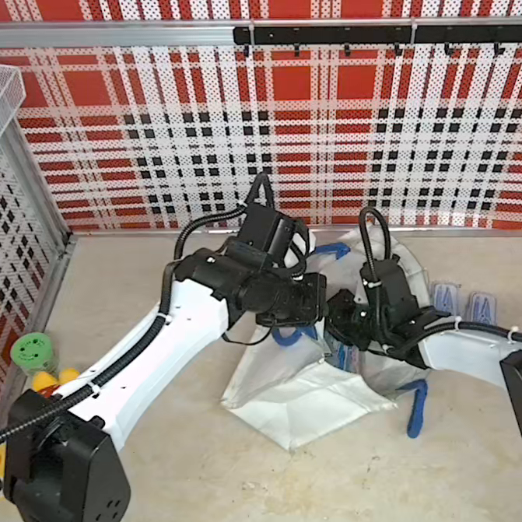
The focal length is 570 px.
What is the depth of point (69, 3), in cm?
88.9
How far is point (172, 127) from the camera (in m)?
1.08
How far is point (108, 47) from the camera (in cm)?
94.8
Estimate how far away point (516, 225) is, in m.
1.27
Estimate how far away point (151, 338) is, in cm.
52.9
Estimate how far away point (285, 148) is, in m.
1.13
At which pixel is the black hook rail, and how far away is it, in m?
(346, 36), 0.885 m
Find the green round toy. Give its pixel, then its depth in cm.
(33, 351), 99.5 cm
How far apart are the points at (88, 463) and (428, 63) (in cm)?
84.1
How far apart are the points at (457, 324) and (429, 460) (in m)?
0.32
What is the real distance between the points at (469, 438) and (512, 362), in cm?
39.9
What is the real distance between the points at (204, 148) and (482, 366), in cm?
71.7
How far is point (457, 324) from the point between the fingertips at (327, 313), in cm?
20.7
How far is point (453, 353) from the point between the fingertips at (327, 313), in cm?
21.1
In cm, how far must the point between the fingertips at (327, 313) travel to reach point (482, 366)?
26.0
